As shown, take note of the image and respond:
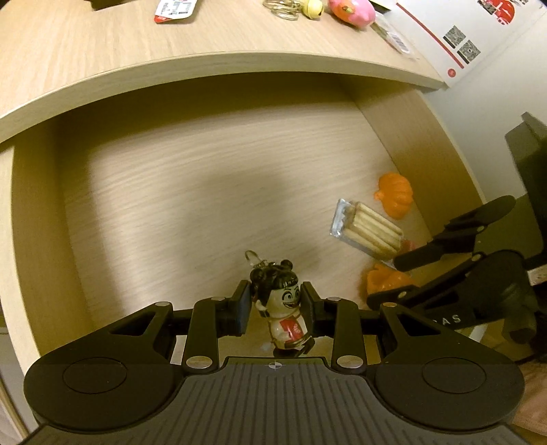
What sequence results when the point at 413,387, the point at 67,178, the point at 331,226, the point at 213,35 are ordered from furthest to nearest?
the point at 331,226
the point at 67,178
the point at 213,35
the point at 413,387

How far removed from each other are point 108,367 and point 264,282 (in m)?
0.092

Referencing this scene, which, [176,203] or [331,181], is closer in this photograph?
[176,203]

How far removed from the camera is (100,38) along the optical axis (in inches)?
3.50

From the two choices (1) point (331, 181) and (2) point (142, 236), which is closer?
(2) point (142, 236)

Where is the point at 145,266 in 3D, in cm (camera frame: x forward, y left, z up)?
(17.2, 9.5, -2.9)

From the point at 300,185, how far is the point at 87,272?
198mm

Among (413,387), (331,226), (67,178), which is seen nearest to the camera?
(413,387)

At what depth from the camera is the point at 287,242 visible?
0.720 ft

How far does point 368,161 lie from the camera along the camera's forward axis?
11.21 inches

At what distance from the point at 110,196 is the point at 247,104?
0.530 ft

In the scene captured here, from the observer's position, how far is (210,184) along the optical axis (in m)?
0.207

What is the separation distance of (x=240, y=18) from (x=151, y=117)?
126 millimetres

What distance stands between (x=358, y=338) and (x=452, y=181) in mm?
270

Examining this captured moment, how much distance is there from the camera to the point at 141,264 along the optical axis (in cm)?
17.1

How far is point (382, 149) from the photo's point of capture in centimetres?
30.4

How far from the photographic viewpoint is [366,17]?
6.50 inches

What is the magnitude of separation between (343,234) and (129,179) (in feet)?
0.651

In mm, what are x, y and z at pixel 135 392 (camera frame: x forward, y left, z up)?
(44, 33, -39)

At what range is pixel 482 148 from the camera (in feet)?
0.790

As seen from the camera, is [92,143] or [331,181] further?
[331,181]

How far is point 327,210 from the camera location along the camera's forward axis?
243 mm

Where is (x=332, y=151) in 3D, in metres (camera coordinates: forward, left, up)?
(0.267, -0.061, 0.081)
